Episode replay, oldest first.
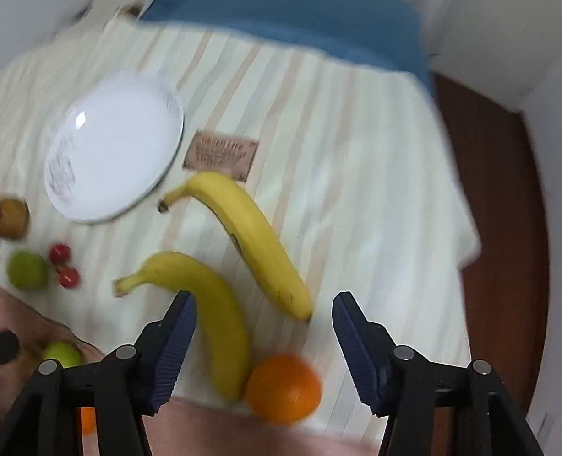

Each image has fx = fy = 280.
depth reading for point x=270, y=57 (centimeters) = 32.8
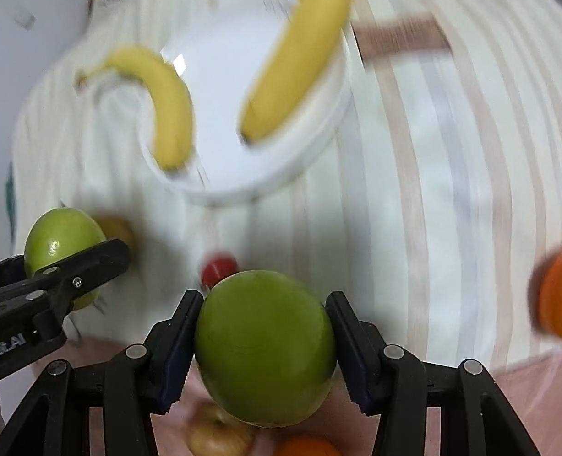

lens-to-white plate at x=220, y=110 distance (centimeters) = 23.0
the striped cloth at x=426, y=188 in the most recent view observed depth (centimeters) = 15.0
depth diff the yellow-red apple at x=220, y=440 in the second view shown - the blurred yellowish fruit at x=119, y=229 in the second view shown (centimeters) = -5.2
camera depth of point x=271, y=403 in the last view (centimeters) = 7.7
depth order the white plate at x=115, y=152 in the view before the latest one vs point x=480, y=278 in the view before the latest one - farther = point x=480, y=278 in the view before the latest one
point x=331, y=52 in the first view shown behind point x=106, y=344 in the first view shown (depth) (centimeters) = 12.3
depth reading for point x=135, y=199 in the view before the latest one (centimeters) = 26.3
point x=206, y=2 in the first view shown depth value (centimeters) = 84.1
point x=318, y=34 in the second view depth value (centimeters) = 16.4
